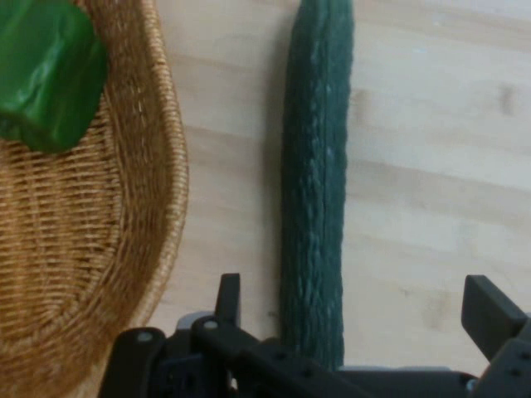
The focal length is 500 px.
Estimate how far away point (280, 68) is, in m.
0.335
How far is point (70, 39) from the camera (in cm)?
26.6
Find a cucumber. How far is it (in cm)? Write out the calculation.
Location: (319, 61)
Opposite edges: (281, 183), (345, 185)
Apparent size = √((345 − 281)² + (185 − 183)²) = 64 px
Physical size ≈ 3.7 cm
Distance from the camera = focal length × physical size / apparent size = 500 × 3.7 / 64 = 28.9 cm
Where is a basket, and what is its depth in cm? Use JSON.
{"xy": [93, 215], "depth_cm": 30.5}
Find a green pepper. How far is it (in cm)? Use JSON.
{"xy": [52, 51], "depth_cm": 25.8}
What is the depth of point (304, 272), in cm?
27.8
